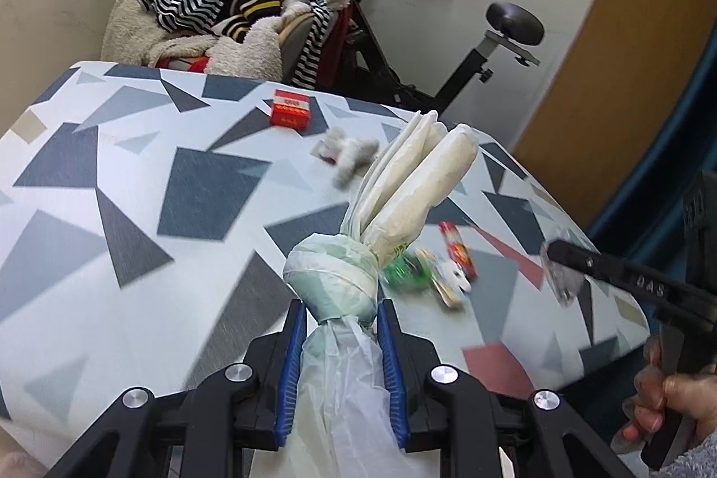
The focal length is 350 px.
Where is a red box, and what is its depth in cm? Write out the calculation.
Pixel: (290, 110)
Edges: (272, 105), (310, 113)
Apparent size = sqrt((310 - 272)**2 + (113 - 105)**2) = 39 px
True size ~ 5.7 cm
Depth = focal length * true size / apparent size = 350 * 5.7 / 39 = 51.2 cm
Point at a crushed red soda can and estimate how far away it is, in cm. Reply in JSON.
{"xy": [458, 253], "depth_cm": 37.4}
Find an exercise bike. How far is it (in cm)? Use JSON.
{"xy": [514, 30], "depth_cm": 83.3}
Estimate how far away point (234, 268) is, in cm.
28.4
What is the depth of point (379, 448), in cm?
6.7
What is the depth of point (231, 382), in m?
0.072
